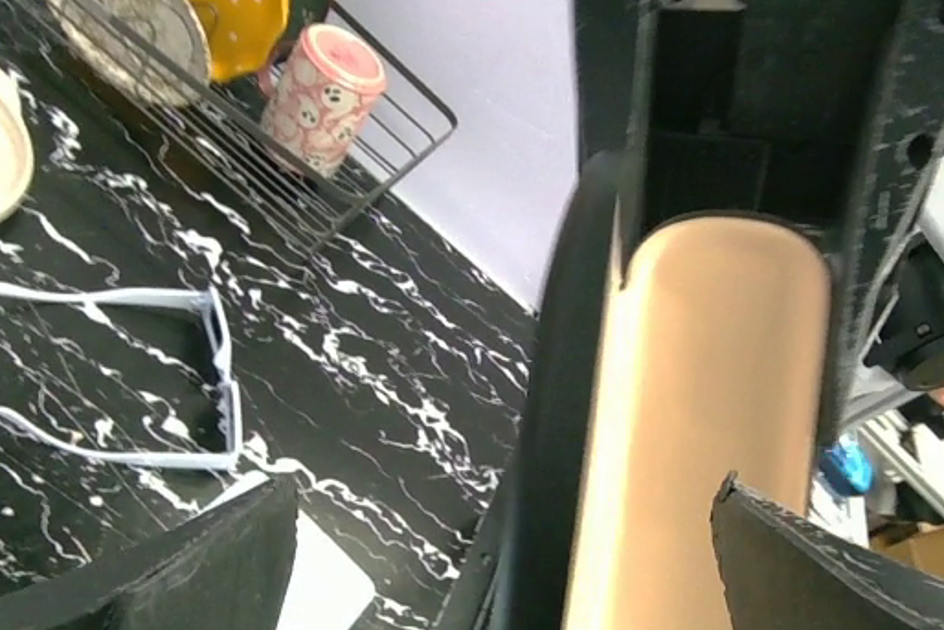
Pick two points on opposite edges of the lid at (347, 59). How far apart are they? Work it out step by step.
True size ≈ 8.3 cm
Opposite edges: (314, 26), (381, 94)
Apparent size = √((381 - 314)² + (94 - 26)²) = 95 px
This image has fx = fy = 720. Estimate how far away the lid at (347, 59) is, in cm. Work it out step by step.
Distance from the camera = focal length × true size / apparent size = 720 × 8.3 / 95 = 62.9 cm
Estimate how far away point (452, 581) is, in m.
0.616
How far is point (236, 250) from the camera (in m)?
0.650
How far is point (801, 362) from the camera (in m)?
0.200
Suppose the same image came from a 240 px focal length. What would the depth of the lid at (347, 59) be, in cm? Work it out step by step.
Distance from the camera = focal length × true size / apparent size = 240 × 8.3 / 95 = 21.0 cm
